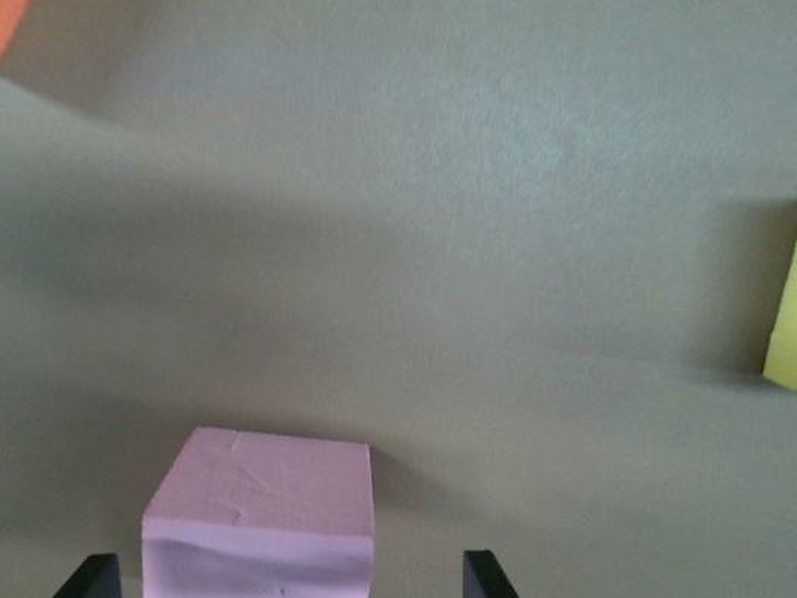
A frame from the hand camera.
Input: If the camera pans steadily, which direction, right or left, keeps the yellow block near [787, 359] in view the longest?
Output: Right.
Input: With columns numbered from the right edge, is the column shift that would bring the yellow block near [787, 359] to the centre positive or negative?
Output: Positive.
